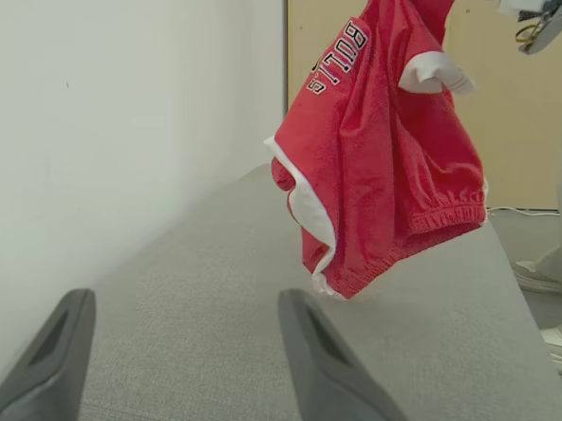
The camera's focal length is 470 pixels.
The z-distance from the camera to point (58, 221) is 26.0 inches.
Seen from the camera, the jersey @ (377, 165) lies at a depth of 15.1 inches.
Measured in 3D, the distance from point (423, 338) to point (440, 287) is 4.3 inches.
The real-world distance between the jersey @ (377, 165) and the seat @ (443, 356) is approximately 6.8 inches.
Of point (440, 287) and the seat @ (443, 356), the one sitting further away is point (440, 287).
